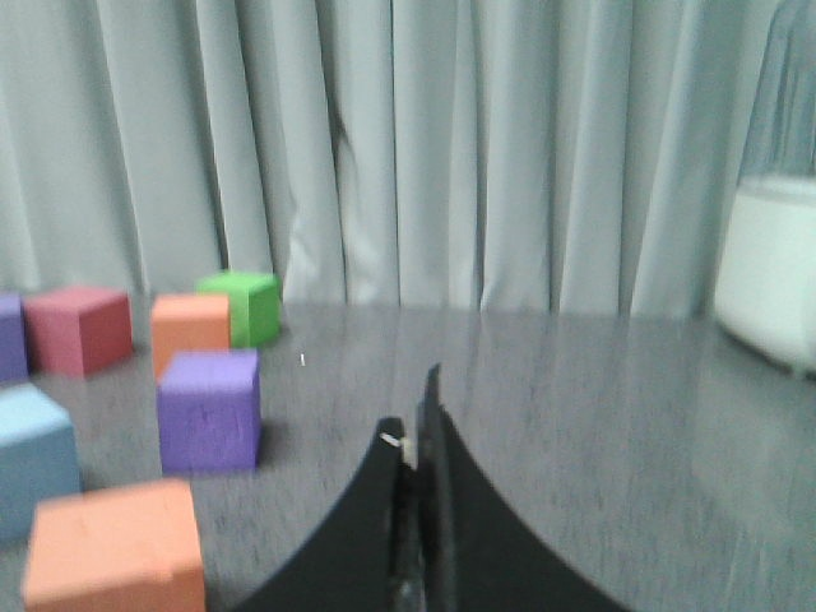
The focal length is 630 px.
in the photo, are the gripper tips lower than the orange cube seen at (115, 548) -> no
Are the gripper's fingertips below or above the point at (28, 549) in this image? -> above
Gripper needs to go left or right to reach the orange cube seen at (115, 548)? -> left
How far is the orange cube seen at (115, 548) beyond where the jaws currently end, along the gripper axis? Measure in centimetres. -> approx. 10.1 centimetres
